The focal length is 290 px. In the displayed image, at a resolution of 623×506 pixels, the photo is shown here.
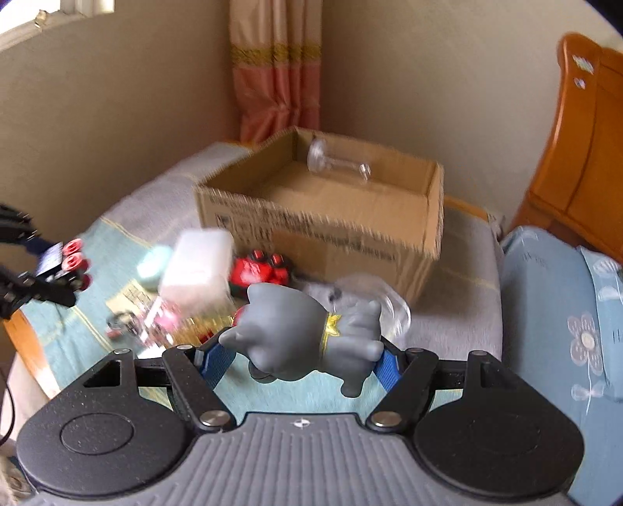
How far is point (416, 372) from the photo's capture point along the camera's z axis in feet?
0.260

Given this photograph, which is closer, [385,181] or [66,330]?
[66,330]

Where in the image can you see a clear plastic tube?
(337, 166)

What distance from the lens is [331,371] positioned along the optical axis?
12.5 cm

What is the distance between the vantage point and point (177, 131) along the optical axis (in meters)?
0.660

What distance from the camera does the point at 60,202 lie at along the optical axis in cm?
45.4

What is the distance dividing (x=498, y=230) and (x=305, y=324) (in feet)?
3.258

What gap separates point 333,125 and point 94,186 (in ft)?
2.695

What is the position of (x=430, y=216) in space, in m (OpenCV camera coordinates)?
(0.167, -0.065, 0.349)

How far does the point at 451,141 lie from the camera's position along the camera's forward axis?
2.584 feet

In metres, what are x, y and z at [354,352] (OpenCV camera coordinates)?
(0.022, 0.036, 0.116)

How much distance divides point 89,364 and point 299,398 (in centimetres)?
20.3

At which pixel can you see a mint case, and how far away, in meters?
(154, 263), 0.286 meters

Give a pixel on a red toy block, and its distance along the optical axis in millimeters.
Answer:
(261, 271), 277 millimeters

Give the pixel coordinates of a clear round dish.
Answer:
(392,314)

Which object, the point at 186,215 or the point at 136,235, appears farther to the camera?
the point at 186,215

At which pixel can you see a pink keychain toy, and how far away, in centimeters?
(164, 319), 23.3 centimeters

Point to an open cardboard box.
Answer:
(323, 218)

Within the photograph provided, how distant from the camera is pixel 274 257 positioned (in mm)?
288

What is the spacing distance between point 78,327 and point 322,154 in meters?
0.408

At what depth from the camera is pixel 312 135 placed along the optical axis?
44.5 cm

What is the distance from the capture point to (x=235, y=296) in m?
0.280

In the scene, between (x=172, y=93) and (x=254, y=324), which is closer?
(x=254, y=324)
